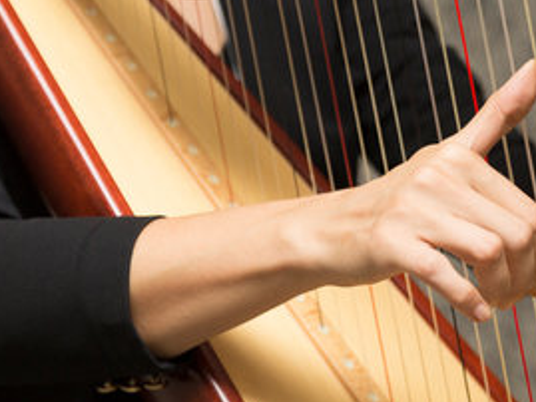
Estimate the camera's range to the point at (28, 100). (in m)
~1.49 m
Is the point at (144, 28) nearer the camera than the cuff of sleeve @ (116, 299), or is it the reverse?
the cuff of sleeve @ (116, 299)
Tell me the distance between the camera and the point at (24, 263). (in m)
~1.30 m
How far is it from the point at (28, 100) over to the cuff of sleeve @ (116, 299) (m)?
~0.26 m
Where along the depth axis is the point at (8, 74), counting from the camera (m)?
~1.50 m
